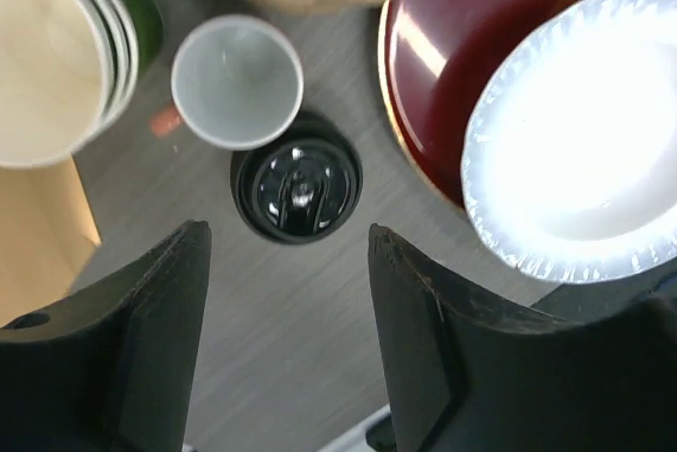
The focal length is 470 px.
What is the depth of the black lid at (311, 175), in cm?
30.9
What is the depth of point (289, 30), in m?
0.315
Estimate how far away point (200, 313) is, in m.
0.133
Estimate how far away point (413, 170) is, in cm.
35.7
